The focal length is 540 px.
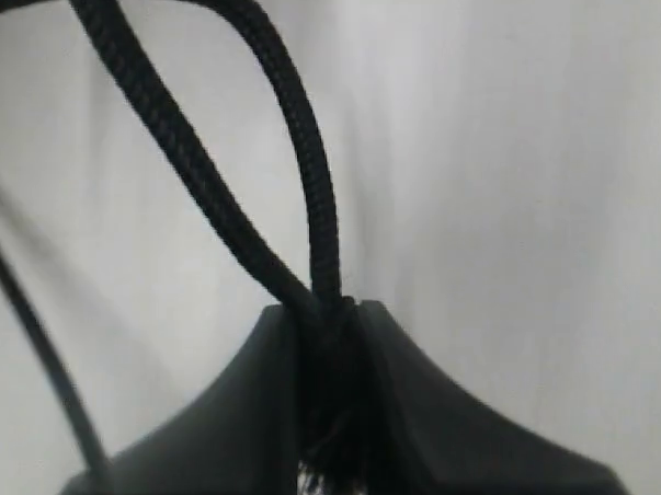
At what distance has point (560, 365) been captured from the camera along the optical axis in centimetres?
18.1

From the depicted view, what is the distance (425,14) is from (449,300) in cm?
9.2

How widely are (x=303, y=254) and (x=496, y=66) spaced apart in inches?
3.43

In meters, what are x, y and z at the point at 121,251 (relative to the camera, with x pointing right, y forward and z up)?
(-0.078, 0.200, -0.001)

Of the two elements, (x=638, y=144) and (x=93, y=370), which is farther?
(x=93, y=370)

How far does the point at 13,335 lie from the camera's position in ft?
0.70

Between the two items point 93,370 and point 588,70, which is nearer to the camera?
point 588,70

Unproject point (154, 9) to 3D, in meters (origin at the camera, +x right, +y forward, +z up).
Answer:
(-0.059, 0.179, 0.080)

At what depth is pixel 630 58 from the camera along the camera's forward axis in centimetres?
16.2

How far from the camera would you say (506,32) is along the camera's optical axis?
0.541 feet

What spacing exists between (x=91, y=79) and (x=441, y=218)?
130mm

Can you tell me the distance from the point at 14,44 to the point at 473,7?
157 millimetres

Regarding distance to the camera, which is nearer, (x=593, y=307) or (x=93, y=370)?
(x=593, y=307)

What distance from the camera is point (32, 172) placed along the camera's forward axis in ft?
0.65

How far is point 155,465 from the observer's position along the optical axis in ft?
0.20

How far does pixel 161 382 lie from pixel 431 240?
11.5 cm

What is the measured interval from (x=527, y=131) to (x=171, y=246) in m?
0.13

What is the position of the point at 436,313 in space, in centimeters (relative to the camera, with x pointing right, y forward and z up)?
(3.6, 18.5, -2.2)

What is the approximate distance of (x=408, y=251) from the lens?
0.18 meters

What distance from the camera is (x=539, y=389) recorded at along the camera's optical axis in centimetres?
18.4

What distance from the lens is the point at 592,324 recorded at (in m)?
0.18
